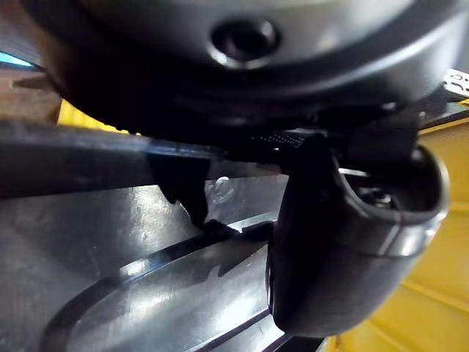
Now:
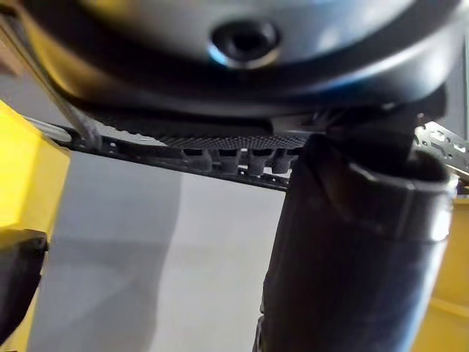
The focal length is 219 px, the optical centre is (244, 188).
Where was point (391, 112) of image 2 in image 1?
on the gripper
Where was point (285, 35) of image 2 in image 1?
on the gripper
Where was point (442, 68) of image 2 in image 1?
on the gripper
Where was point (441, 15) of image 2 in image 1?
on the gripper
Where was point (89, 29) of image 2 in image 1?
on the gripper
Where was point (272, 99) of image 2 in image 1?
on the gripper
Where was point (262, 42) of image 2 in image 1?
on the gripper
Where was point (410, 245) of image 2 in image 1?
on the gripper
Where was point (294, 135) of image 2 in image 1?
on the gripper
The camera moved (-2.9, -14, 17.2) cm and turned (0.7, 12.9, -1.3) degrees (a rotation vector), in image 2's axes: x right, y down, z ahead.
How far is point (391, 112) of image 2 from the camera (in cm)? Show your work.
In image 1: it moves with the camera, so can't triangulate
Depth ≈ 5.3 cm
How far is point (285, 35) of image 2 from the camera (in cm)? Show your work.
In image 1: it moves with the camera, so can't triangulate
Depth ≈ 4.4 cm
